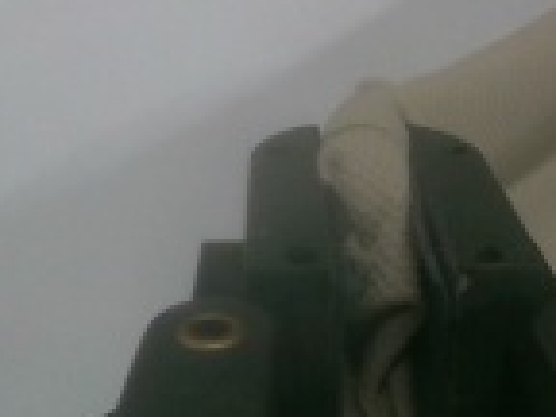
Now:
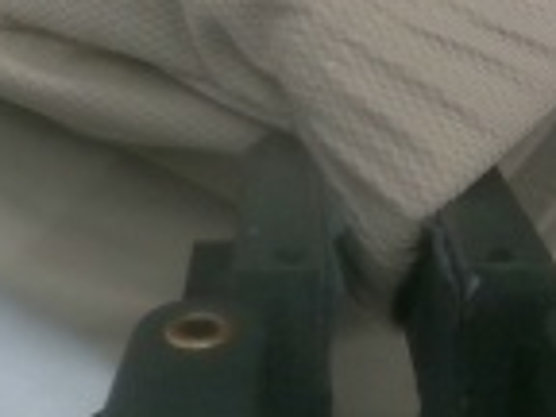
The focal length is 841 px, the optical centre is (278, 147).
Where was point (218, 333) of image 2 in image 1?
on the gripper
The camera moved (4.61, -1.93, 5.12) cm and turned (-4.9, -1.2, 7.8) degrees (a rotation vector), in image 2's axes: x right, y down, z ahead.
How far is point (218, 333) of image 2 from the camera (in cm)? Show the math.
In image 1: it moves with the camera, so can't triangulate
Depth ≈ 7.0 cm
